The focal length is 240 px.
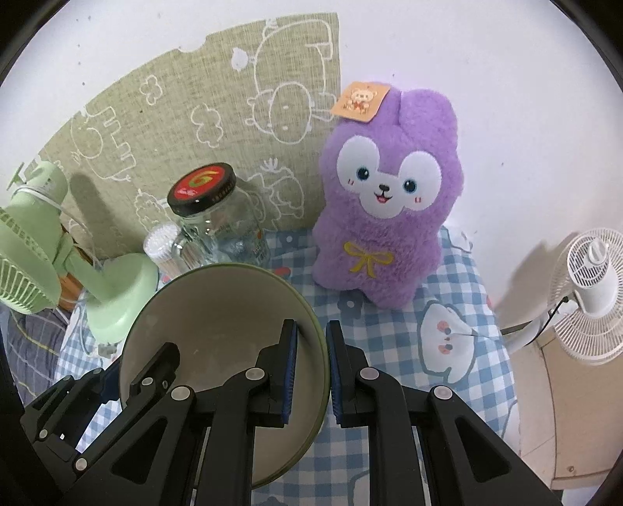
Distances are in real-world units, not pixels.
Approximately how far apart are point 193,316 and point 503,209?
0.436m

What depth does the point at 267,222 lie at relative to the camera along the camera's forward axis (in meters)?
0.322

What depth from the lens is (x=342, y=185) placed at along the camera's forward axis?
0.646 feet

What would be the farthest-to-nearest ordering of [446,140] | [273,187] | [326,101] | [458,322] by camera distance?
[273,187] > [458,322] > [326,101] > [446,140]

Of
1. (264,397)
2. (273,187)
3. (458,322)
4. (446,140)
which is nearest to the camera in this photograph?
(264,397)

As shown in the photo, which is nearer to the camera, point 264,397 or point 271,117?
point 264,397

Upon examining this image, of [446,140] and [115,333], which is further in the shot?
[115,333]

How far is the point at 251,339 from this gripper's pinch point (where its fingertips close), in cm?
4.3

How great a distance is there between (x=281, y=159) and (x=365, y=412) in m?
0.255

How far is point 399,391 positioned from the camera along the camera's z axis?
0.066 meters

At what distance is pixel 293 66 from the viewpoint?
0.166 meters

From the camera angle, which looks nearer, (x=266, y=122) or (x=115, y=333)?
(x=266, y=122)

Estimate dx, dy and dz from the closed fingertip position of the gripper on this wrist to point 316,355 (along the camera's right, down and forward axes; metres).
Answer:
(0.002, 0.002, -0.029)

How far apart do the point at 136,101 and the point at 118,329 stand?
0.299m

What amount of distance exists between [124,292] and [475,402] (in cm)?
47.3

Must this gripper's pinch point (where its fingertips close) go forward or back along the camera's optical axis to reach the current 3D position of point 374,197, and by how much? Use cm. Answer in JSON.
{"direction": "forward", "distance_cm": 5.4}

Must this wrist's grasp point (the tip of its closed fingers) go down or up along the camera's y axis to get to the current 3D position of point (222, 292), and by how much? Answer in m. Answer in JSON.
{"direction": "up", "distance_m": 0.020}

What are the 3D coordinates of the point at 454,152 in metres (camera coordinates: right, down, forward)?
(0.126, -0.100, 0.163)

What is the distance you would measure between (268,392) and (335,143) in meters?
0.194

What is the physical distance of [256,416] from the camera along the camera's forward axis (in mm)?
64

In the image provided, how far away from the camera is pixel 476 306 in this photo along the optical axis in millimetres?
230

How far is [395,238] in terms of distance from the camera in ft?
0.620

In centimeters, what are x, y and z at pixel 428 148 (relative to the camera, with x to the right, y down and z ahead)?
(9.6, -9.6, 15.9)

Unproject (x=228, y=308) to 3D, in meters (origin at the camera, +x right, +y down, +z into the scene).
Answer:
(-0.053, 0.027, 0.147)

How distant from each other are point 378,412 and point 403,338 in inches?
7.34

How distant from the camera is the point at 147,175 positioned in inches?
9.76

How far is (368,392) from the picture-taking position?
0.071 metres
